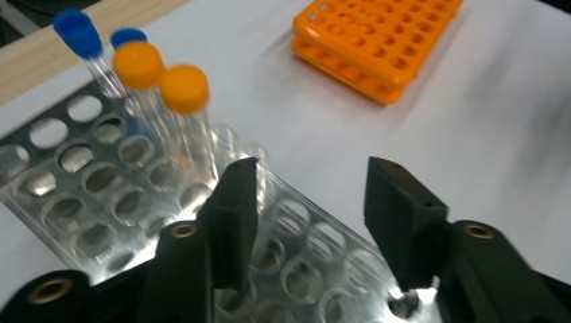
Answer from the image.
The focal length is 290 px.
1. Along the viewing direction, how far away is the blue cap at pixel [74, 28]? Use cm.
13.9
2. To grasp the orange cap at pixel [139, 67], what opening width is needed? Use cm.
2.0
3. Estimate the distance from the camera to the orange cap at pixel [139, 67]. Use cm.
12.8
